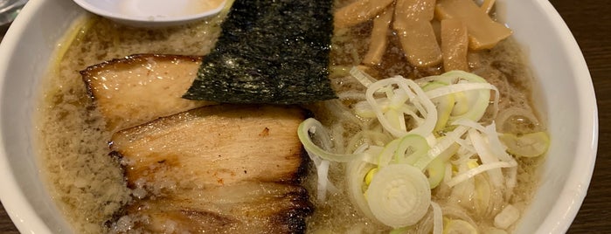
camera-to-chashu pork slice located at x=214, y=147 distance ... 25.8 centimetres
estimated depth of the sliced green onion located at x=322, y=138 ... 26.7 centimetres
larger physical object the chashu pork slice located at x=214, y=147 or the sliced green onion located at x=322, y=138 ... The chashu pork slice
